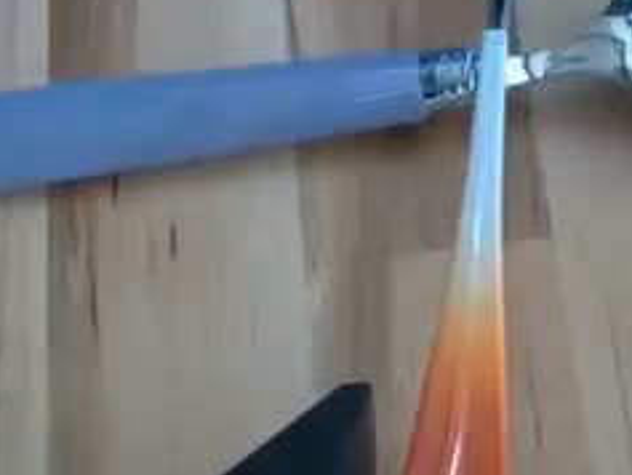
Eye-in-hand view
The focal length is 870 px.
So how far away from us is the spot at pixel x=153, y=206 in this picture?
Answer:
approximately 0.160 meters
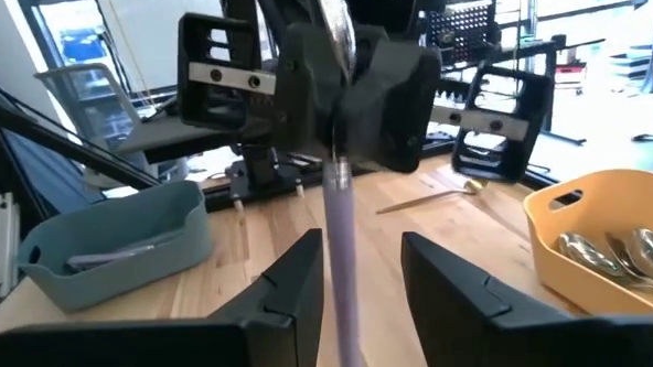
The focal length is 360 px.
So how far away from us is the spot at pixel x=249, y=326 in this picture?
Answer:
approximately 0.036 meters
